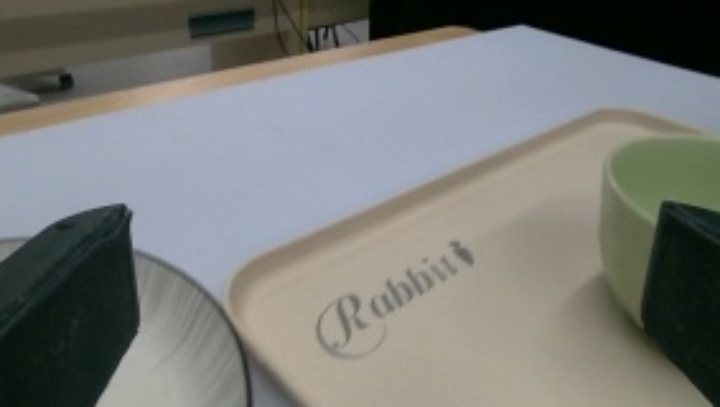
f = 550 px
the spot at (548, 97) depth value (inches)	19.5
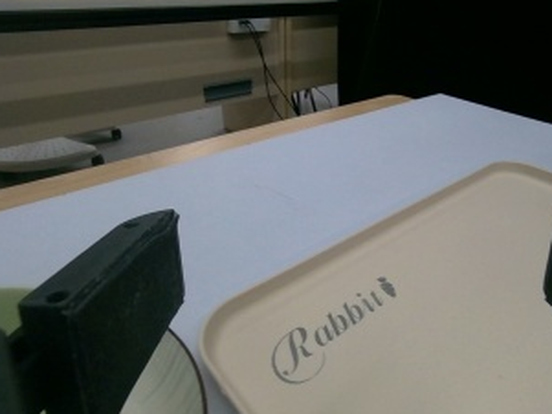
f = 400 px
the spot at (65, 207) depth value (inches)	14.2
